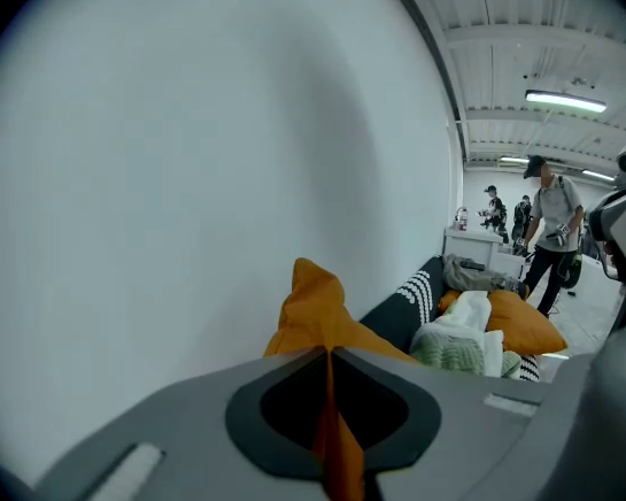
Query: the depth at pixel (442,186) in centimetres?
Result: The depth is 105.3 centimeters.
Query: Work out how far pixel (352,222) is from the camera's viewpoint. Report lengths in centimetres.
Result: That's 33.9 centimeters.
Query: What's the z-distance of pixel (272,186) from the camera in centimetres?
Result: It's about 21.6 centimeters away.
Query: I'd like the distance from the camera to pixel (215,246). Report lengths in centimetres.
Result: Estimated at 17.7 centimeters.
